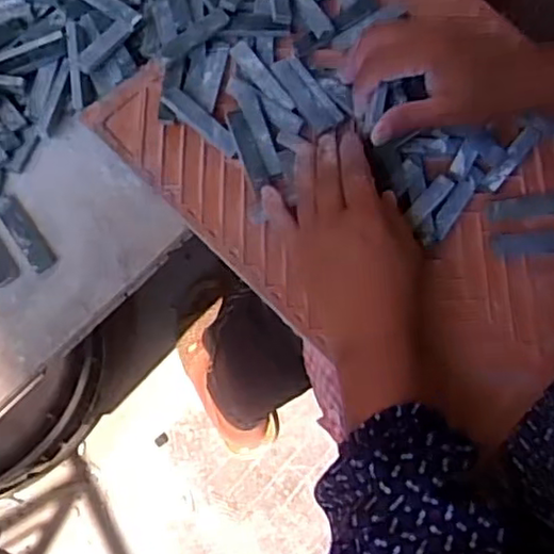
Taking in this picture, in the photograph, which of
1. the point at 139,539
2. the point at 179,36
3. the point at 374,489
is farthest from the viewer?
the point at 139,539

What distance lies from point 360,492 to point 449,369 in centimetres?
12.2

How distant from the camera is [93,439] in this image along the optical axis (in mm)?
919

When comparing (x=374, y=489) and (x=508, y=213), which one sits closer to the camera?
(x=374, y=489)

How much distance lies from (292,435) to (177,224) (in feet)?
1.65

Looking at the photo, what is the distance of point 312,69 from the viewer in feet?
1.70

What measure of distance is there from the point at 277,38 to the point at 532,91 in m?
0.19

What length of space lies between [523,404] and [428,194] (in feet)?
0.50

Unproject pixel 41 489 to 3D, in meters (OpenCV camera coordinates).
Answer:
(-0.301, 0.271, 0.893)

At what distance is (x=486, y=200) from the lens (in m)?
0.50

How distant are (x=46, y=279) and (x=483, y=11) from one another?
1.290ft

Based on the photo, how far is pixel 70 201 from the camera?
0.49 m

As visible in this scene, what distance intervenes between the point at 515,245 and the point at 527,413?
0.382ft

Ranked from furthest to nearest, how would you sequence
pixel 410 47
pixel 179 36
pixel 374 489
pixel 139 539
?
pixel 139 539 → pixel 179 36 → pixel 410 47 → pixel 374 489

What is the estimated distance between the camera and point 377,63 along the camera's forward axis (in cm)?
45.5

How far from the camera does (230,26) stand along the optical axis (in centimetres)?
51.3

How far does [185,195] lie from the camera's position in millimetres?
487

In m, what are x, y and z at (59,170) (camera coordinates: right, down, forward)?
(-0.156, -0.076, 0.498)

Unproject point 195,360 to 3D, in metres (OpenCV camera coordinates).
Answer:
(-0.104, 0.107, 0.892)

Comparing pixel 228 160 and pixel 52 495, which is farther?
pixel 52 495

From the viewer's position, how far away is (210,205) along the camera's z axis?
1.596 feet

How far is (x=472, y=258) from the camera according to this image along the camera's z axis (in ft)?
1.60

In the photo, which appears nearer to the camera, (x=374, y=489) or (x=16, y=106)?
(x=374, y=489)
